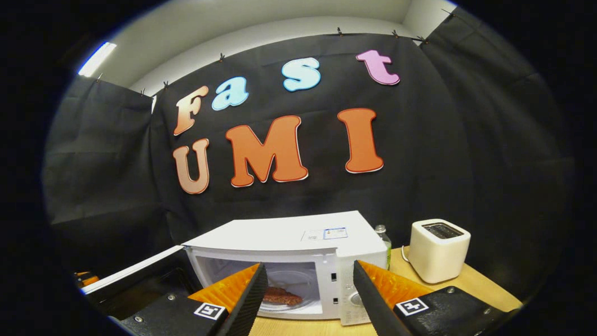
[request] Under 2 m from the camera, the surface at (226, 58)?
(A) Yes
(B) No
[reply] A
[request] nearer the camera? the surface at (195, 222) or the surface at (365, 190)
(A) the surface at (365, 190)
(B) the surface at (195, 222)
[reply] A
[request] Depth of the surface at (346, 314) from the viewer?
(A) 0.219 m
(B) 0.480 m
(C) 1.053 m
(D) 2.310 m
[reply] A
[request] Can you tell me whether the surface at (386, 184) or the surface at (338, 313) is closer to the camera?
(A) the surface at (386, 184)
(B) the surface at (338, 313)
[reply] B
